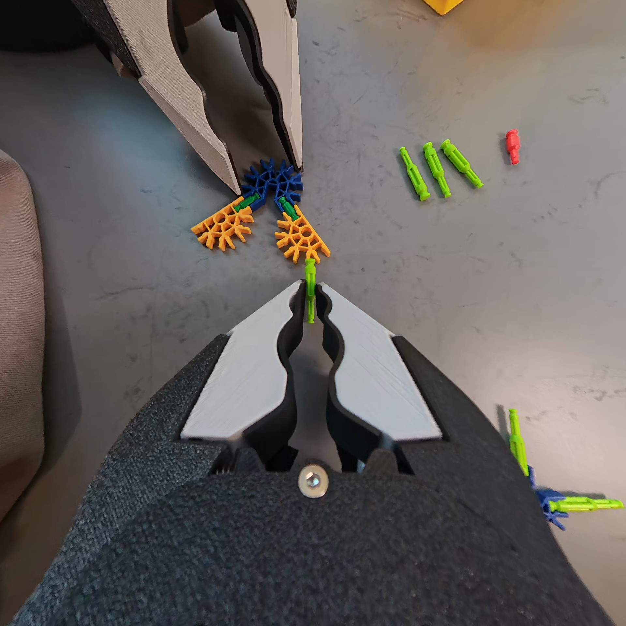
Please give distance of the spot at pixel (50, 526) from the spot at pixel (498, 72). Measure in millimetres.
389 mm
So how far away from us is the spot at pixel (409, 428) in this picture? Measure in millimetres.
66 mm
Which would the camera see as farther away: the spot at pixel (50, 526) or the spot at pixel (498, 72)?
the spot at pixel (498, 72)
Tell me how far into the scene the spot at pixel (359, 509) sits, measured from the camera. Measure in millimetres.
48 mm
